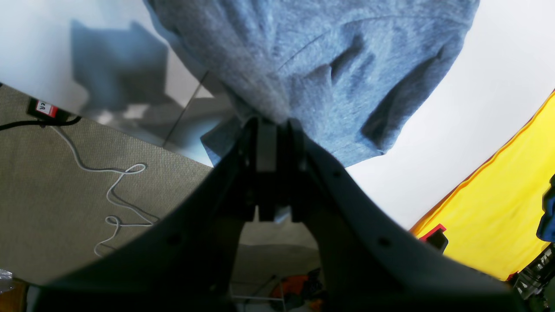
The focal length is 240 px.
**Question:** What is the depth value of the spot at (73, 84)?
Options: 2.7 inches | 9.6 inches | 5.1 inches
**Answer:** 5.1 inches

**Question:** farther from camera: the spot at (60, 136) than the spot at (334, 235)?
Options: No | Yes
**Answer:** Yes

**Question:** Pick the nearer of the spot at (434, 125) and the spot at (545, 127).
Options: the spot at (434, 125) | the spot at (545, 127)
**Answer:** the spot at (434, 125)

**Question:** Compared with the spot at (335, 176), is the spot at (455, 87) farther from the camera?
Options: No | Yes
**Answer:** Yes

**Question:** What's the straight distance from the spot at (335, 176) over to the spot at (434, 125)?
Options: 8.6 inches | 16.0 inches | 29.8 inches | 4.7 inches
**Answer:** 8.6 inches

